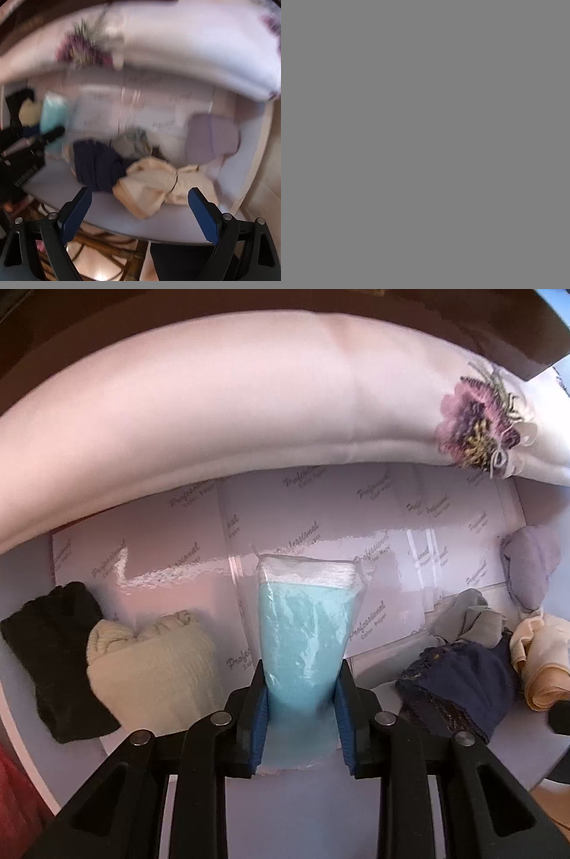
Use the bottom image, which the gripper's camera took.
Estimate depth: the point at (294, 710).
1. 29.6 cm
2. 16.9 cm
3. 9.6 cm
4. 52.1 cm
3. 9.6 cm
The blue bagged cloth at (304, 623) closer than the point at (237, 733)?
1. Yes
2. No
2. No
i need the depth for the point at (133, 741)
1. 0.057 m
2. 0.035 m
1. 0.057 m
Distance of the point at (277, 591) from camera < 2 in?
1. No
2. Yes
1. No
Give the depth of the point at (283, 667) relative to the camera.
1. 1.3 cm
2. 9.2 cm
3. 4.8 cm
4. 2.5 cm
2. 9.2 cm
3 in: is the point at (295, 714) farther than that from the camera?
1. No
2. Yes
2. Yes
